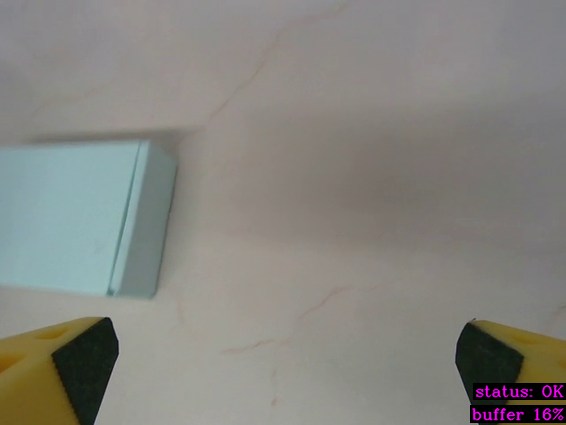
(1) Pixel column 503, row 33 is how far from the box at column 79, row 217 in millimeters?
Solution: roughly 310 mm
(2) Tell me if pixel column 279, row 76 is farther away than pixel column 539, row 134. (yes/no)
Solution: yes
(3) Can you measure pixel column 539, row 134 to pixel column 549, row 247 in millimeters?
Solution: roughly 69 mm
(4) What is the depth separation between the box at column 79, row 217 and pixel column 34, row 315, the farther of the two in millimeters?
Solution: roughly 38 mm
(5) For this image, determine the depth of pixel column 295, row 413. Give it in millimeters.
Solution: roughly 204 mm
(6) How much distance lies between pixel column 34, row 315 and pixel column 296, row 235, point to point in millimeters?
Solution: roughly 218 mm
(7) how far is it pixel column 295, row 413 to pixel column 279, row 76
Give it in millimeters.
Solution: roughly 232 mm
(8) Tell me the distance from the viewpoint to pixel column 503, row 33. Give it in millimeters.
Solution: roughly 229 mm
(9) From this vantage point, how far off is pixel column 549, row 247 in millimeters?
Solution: roughly 191 mm
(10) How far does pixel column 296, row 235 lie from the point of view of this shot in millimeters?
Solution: roughly 232 mm
